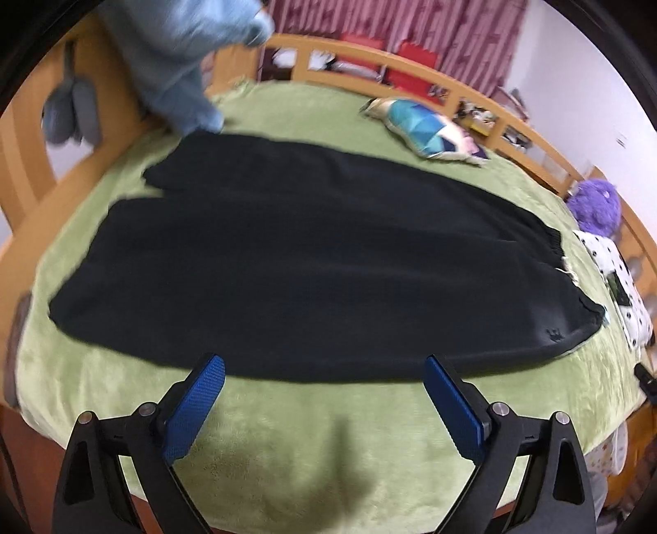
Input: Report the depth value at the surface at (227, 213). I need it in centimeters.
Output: Somewhere near 28.5cm.
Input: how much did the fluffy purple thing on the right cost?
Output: i can't tell its price from a photo.
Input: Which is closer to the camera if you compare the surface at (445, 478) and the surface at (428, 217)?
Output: The surface at (445, 478).
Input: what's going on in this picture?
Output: a pair of black trousers is laid out on a bed with a pale green cover and a wooden frame, with two black gripper arms with blue pads reaching in from the bottom.
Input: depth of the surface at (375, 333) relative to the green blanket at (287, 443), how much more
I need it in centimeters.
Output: By about 6.7cm.
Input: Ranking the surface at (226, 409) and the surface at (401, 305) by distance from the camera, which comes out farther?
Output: My answer is the surface at (401, 305).
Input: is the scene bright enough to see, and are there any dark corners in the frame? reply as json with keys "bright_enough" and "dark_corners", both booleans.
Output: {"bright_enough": true, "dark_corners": true}
